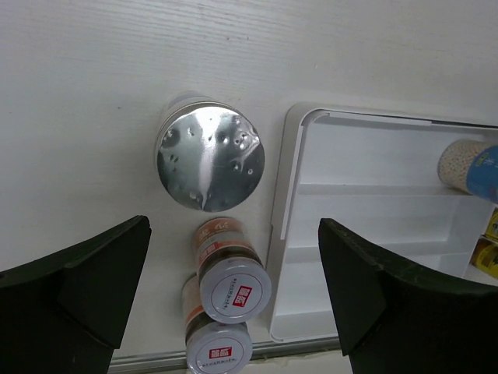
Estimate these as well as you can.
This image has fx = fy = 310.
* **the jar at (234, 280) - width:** 6 cm
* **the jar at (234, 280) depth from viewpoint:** 25 cm
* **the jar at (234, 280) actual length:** 10 cm
